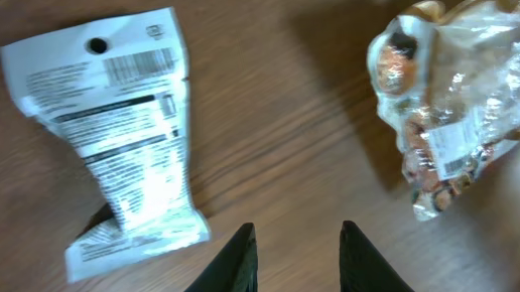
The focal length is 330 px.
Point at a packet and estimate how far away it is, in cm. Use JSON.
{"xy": [97, 73], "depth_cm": 15.9}
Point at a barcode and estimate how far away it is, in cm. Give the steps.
Pixel: (133, 67)
Endpoints: (137, 54), (141, 79)
Span in the image = sqrt((141 - 137)^2 + (79 - 54)^2) = 25 px
Physical span ≈ 1.3 cm
Distance = focal length * physical span / span in the image = 330 * 1.3 / 25 = 17.2 cm
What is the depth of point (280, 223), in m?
0.236
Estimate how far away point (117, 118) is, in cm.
16.2
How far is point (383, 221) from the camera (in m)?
0.260
